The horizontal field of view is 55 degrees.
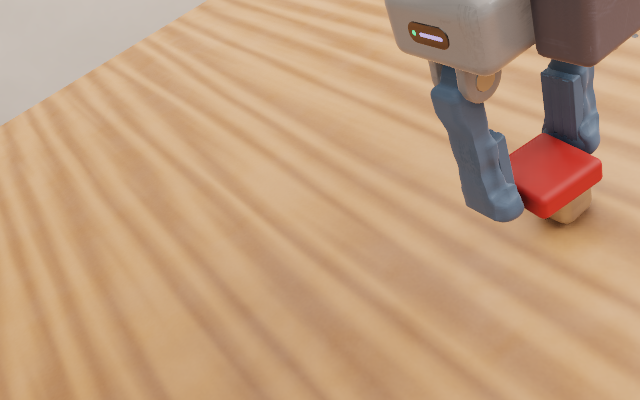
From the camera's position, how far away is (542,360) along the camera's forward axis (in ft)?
0.979

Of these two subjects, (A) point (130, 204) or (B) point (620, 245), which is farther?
(A) point (130, 204)

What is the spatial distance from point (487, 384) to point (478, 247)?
0.092 metres

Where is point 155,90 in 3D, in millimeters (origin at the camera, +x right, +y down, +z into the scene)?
(-190, -127, 705)

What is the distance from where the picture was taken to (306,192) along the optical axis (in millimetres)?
463

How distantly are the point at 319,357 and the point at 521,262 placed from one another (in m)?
0.127

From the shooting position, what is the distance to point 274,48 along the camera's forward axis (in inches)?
26.78

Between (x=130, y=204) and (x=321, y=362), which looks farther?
(x=130, y=204)

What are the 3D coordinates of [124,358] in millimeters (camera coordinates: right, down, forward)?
(-127, 103, 397)

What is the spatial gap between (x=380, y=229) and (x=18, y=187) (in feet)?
1.396

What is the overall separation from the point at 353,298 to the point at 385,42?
320 mm

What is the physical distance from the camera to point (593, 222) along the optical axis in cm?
35.1

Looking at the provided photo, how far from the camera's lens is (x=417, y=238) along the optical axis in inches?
15.29

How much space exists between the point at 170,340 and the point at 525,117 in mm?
292

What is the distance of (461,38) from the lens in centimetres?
18.9

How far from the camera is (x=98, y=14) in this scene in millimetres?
1861

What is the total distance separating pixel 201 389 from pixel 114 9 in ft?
5.811

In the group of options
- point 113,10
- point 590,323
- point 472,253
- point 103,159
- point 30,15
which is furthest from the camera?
point 113,10

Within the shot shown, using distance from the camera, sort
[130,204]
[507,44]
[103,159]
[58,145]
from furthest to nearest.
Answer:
[58,145], [103,159], [130,204], [507,44]

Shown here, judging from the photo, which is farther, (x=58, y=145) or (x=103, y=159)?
(x=58, y=145)

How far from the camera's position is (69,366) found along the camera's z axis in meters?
0.409

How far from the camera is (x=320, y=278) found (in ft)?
1.283

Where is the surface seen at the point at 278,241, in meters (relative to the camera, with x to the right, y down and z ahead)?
(-0.029, 0.029, 0.432)
